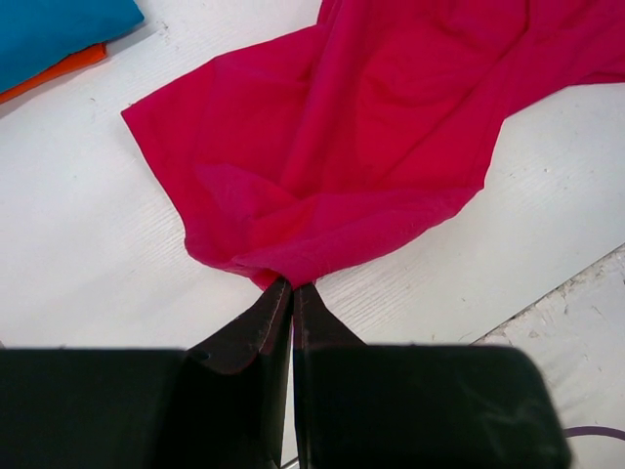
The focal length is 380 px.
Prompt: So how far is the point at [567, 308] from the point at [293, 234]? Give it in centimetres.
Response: ~29.3 centimetres.

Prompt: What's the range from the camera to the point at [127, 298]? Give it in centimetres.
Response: ~36.0 centimetres.

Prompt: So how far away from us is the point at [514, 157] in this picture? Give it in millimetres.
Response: ~371 millimetres.

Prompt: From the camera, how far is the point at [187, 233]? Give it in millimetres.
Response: ~344 millimetres.

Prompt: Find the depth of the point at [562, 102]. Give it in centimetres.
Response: ~37.1 centimetres.

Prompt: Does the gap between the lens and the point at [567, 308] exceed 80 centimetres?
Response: Nope.

